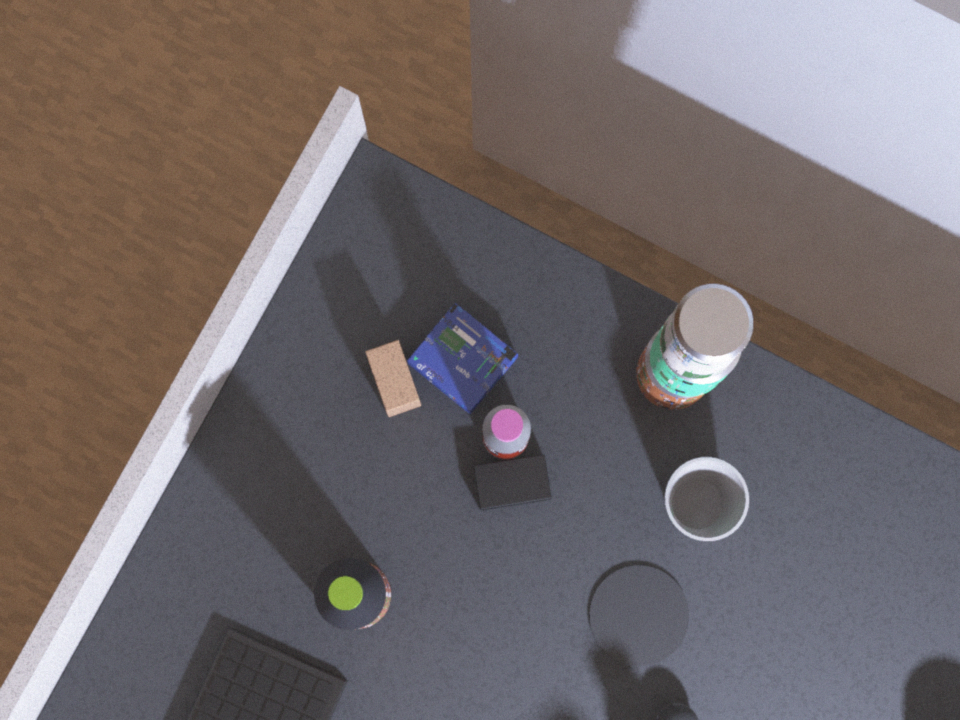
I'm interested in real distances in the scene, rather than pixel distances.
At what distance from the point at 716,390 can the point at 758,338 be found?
976 mm

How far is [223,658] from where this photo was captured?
71.33 inches

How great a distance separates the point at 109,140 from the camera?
2.86 metres

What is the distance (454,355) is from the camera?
6.044ft

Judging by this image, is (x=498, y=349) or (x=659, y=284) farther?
(x=659, y=284)

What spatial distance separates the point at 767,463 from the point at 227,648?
57.0 cm

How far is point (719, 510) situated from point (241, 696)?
509 mm

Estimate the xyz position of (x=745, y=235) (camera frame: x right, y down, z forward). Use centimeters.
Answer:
(36.4, -17.1, 252.3)

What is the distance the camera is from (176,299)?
282.9 cm

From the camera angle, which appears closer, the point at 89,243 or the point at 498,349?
the point at 498,349

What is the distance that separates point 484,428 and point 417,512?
13.5 centimetres

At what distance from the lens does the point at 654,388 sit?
177.5 centimetres

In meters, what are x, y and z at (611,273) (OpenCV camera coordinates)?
(0.134, -0.088, 1.880)

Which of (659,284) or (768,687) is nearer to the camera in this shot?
(768,687)

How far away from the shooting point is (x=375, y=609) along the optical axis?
1701 mm

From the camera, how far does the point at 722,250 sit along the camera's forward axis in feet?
8.74

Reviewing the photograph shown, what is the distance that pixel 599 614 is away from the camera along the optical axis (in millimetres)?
1830
